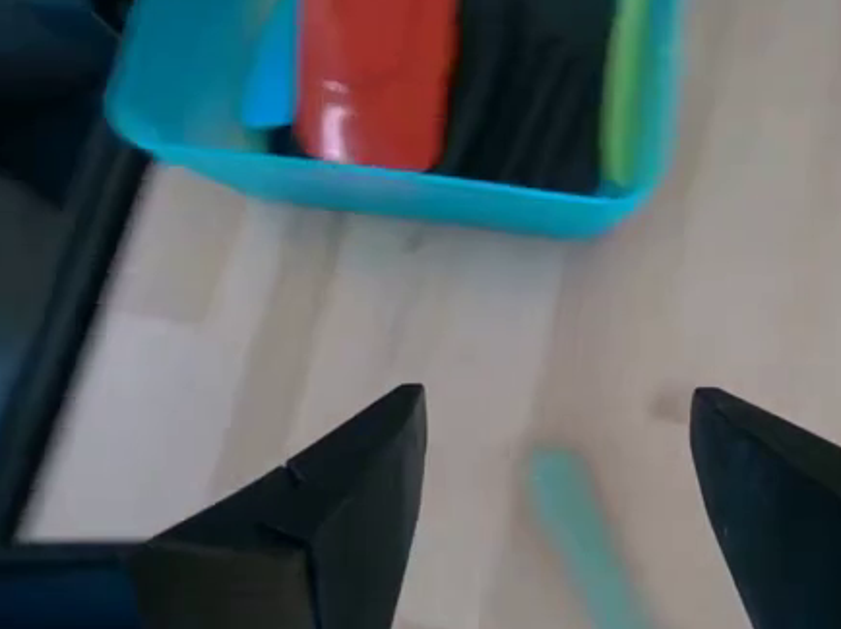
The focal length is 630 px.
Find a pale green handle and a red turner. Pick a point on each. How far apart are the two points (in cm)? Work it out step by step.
Pale green handle: pixel (580, 525), depth ≈ 23.9 cm
Red turner: pixel (374, 51), depth ≈ 23.8 cm
Offset in the image plane ≈ 19.7 cm
Depth offset = 23.9 - 23.8 = 0.1 cm
Distance = √(offset in the image plane² + depth offset²) = √(19.7² + 0.1²) = 19.7 cm
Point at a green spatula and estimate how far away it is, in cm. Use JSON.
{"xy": [622, 60], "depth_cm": 21.9}
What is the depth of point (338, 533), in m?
0.06
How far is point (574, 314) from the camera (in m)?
0.26
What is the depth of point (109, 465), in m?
0.26
